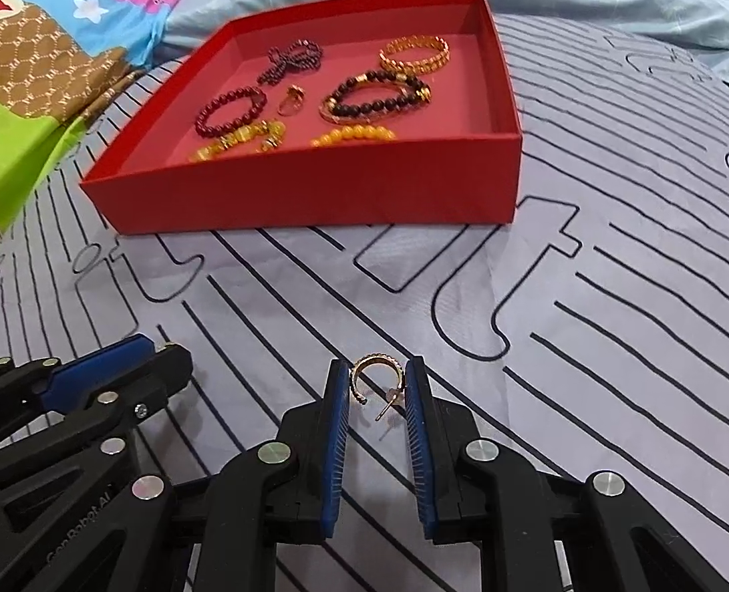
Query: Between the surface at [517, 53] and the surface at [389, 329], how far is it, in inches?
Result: 10.2 inches
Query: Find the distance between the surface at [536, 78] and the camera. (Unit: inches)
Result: 9.8 inches
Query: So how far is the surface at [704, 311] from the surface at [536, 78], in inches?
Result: 7.9 inches
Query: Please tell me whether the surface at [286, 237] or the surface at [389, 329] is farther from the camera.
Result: the surface at [286, 237]
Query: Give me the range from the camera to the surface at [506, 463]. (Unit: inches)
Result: 2.9 inches
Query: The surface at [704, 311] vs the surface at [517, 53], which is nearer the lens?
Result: the surface at [704, 311]
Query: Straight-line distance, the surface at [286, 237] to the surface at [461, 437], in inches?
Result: 5.8 inches
